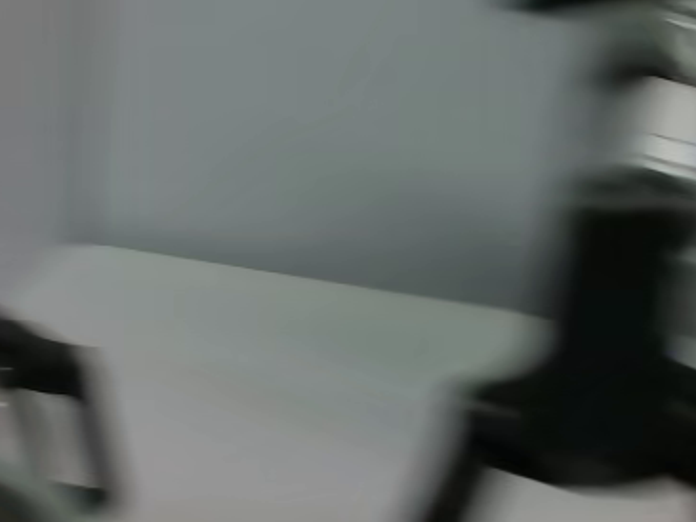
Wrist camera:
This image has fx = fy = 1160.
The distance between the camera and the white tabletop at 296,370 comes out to 748mm.
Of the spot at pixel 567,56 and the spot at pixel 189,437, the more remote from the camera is the spot at pixel 567,56.
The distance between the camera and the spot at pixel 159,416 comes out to 687mm.
